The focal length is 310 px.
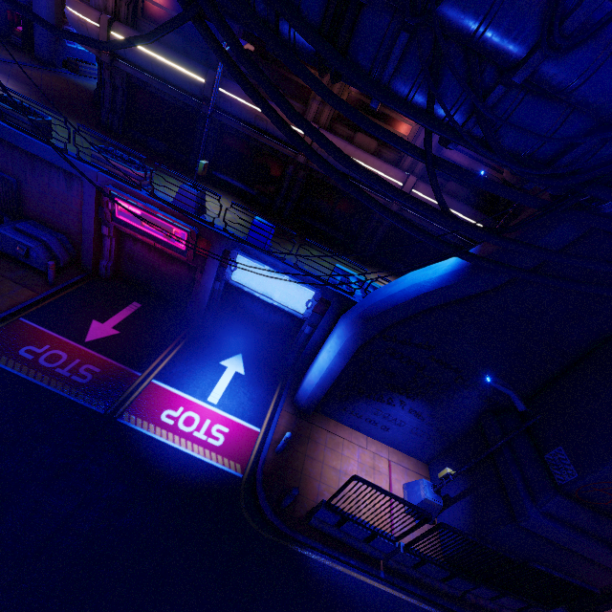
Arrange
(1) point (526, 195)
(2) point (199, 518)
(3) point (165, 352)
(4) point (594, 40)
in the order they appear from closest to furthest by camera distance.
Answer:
(4) point (594, 40), (1) point (526, 195), (2) point (199, 518), (3) point (165, 352)

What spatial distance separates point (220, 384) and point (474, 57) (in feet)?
38.7

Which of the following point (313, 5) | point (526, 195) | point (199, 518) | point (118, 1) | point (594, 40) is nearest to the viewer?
point (594, 40)

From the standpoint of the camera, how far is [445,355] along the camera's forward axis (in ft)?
33.9

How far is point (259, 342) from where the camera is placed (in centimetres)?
1489

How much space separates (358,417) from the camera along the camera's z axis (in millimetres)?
12570

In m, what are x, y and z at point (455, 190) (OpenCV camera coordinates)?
(7.20, -5.55, 14.73)

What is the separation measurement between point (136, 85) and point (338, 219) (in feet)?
40.5

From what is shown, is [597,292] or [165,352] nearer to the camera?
[597,292]

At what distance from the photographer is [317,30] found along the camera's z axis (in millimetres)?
4703

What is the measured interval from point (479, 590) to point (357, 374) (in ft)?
23.5

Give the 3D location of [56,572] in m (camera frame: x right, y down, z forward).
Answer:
(-5.46, 5.83, 6.70)

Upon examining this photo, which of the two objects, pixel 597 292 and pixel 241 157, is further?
pixel 241 157

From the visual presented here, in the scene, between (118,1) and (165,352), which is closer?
(165,352)

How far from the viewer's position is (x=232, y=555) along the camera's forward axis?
8188 mm

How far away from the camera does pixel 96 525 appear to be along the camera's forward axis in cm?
754

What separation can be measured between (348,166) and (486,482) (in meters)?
10.8

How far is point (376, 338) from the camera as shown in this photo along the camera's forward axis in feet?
34.6

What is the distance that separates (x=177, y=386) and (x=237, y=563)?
19.1ft

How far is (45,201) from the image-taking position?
41.6 ft

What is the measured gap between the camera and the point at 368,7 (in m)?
4.36

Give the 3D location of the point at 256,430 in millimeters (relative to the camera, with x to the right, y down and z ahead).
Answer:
(-1818, 4607, 11297)

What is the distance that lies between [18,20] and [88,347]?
87.1 ft
